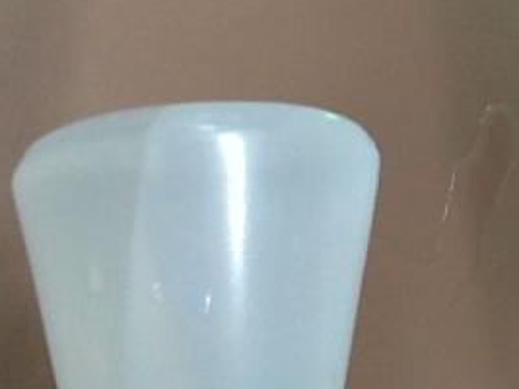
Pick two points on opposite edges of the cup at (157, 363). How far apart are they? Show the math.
True size ≈ 4.9 cm
Edge pixels: (53, 363), (346, 363)
Size in pixels = 346 − 53 = 293 px
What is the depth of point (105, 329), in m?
0.12
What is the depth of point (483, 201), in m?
0.45
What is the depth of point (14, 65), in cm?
26.6
